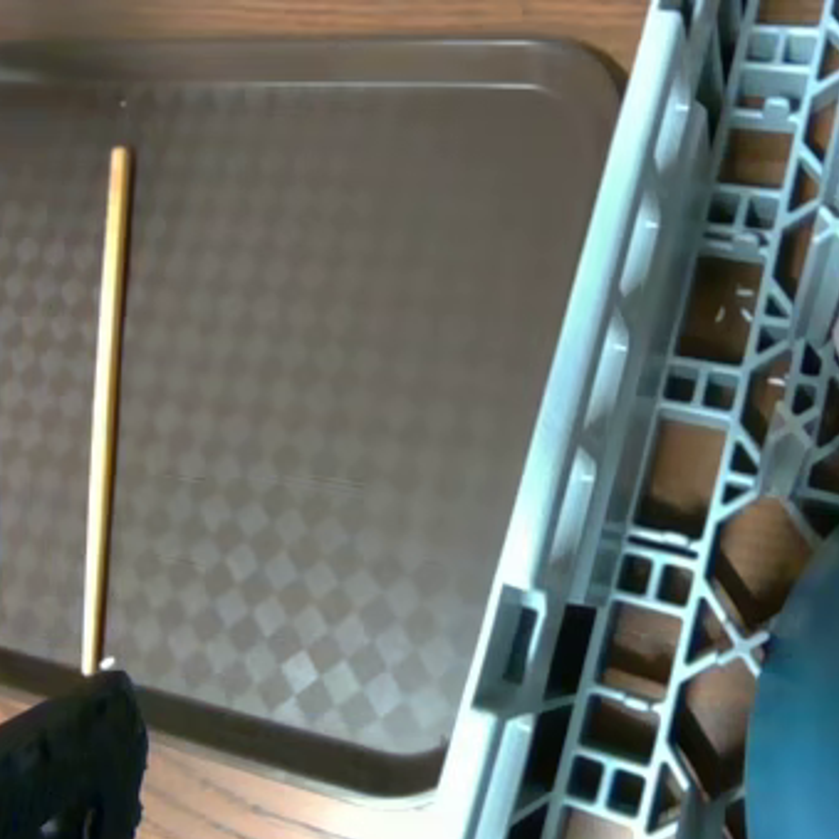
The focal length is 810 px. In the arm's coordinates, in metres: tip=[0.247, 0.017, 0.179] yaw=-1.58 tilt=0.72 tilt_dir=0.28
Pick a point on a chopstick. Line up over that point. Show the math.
Chopstick: pixel (117, 211)
Spot straight below the gripper: (653, 683)
Offset right in the picture ≈ -0.238 m
Offset up in the picture ≈ 0.207 m
Picture right, in the arm's axes = (cos(yaw), sin(yaw)) = (cos(-1.58), sin(-1.58)) = (-0.009, -1.000)
Picture up, in the arm's axes = (-sin(yaw), cos(yaw)) = (1.000, -0.009)
Move = offset right · picture right + offset up · picture up = -0.238 · (-0.009, -1.000) + 0.207 · (1.000, -0.009) = (0.209, 0.236) m
Goal = tip + move = (0.247, 0.017) + (0.209, 0.236) = (0.456, 0.253) m
Distance to move = √(0.209² + 0.236²) = 0.315 m
Lined up to begin with (within 0.02 m)? 0.315 ≥ 0.02, so no
